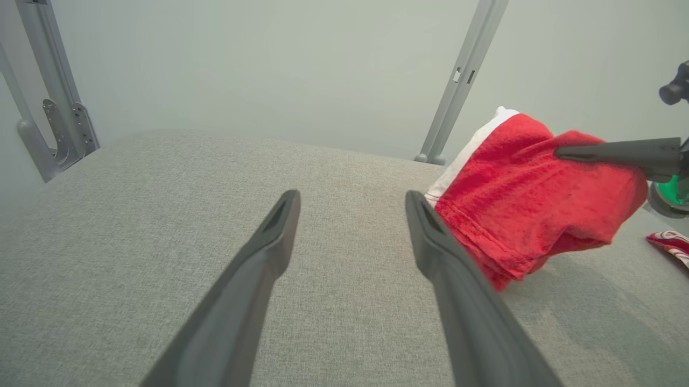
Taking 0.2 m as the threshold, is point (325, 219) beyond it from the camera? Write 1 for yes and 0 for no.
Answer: 1
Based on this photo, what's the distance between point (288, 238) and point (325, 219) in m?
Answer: Roughly 0.210 m.
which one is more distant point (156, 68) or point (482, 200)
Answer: Point (156, 68).
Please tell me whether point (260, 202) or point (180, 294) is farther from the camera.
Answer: Point (260, 202).
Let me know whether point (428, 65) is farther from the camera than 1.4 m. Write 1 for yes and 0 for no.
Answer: 0
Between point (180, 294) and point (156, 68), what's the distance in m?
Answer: Roughly 0.642 m.
